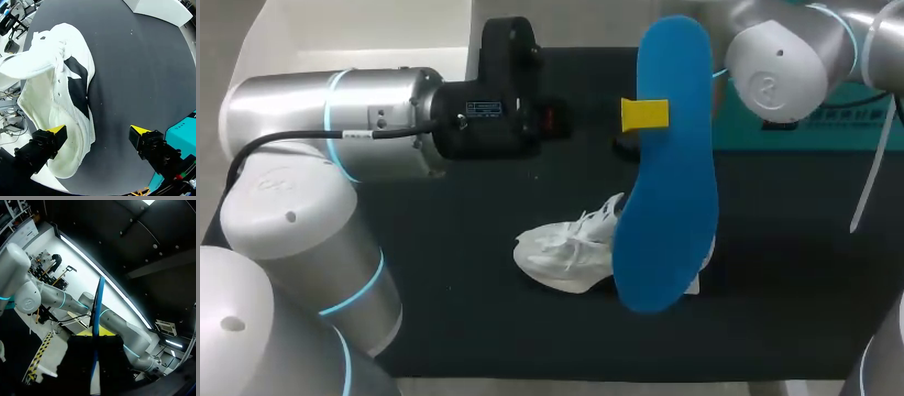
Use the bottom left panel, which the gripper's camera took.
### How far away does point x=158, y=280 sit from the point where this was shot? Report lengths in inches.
89.9 inches.

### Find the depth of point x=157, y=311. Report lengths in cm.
344.7 centimeters.

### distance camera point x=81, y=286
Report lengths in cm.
304.8 centimeters.

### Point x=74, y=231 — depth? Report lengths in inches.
102.1 inches.

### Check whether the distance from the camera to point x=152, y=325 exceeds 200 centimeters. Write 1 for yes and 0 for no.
1

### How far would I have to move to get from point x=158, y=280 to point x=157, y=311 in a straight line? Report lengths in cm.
195.5 centimeters.

